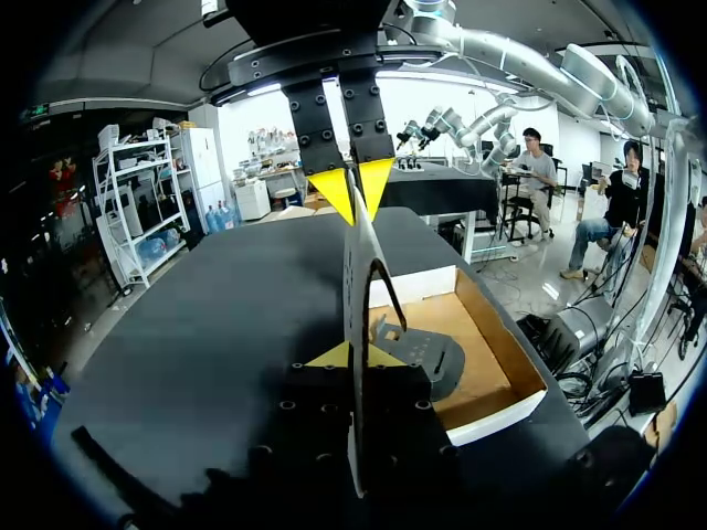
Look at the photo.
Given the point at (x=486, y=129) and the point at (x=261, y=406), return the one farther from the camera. the point at (x=486, y=129)
